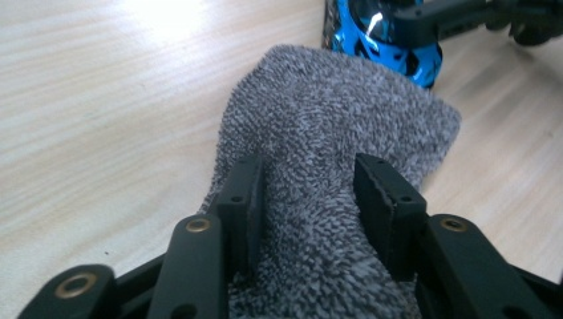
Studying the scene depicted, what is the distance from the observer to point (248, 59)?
17.5 centimetres

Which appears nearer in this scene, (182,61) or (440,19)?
(440,19)

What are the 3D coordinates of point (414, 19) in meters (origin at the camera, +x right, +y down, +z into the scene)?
(0.066, -0.070, 0.142)

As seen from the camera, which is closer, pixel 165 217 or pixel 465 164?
pixel 165 217

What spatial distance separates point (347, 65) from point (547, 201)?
0.452 feet

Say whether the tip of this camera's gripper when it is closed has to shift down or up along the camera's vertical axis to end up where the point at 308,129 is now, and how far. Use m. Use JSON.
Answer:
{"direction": "up", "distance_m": 0.017}

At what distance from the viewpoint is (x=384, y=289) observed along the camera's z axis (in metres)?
0.06

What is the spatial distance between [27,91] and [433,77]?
21.0cm

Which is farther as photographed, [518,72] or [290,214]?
[518,72]

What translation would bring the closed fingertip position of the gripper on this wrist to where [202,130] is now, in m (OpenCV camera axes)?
(-0.049, -0.022, 0.031)

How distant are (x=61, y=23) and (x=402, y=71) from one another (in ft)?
0.65

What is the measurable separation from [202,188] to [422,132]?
9.7 cm

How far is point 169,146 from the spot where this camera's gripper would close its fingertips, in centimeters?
6.9

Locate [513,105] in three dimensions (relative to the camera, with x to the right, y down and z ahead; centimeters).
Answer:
(15.6, -3.7, 19.3)

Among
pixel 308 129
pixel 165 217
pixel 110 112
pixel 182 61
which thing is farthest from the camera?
pixel 182 61

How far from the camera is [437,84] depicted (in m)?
0.19

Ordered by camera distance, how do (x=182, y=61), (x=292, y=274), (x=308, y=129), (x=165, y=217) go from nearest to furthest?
(x=292, y=274), (x=308, y=129), (x=165, y=217), (x=182, y=61)

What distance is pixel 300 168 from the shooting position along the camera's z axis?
9.0cm

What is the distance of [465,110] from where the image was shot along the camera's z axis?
0.18m

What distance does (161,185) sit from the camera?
127 millimetres

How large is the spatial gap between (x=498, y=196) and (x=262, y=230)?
0.14m

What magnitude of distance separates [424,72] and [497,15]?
0.127ft

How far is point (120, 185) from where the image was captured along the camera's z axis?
0.408 ft

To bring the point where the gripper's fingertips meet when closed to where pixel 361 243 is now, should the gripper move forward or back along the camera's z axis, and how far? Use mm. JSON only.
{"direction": "back", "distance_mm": 39}

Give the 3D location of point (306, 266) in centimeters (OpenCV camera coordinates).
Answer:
(0.6, 2.7, 7.2)

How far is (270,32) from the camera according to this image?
19.0 cm

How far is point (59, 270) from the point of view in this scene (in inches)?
4.14
